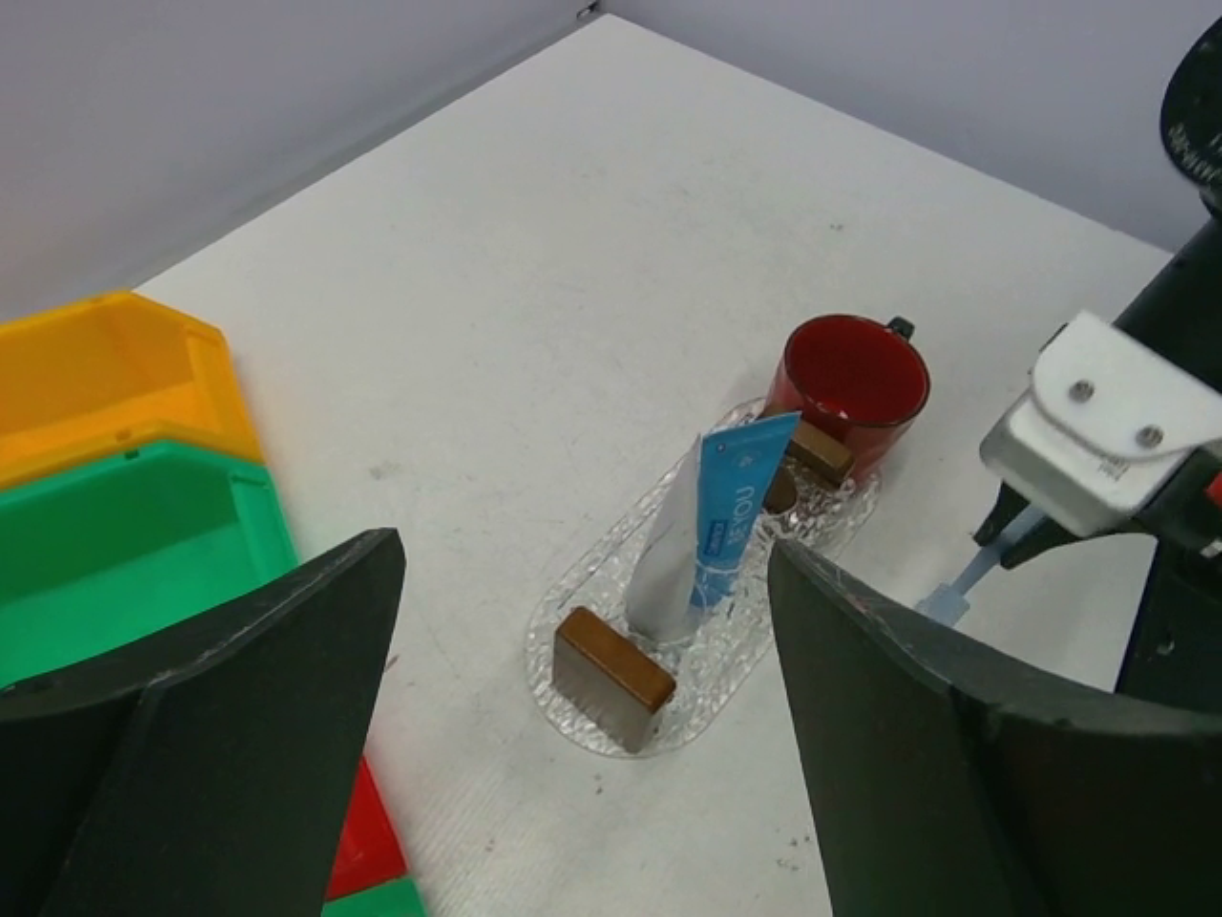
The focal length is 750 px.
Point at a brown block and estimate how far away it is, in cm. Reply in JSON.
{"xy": [617, 686], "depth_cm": 33.4}
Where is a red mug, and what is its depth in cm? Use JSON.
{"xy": [850, 371], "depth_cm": 49.6}
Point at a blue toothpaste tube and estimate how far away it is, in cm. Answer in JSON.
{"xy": [739, 457], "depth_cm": 32.6}
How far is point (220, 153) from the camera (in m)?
0.604
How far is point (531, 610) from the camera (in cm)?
43.8
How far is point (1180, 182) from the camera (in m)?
0.677
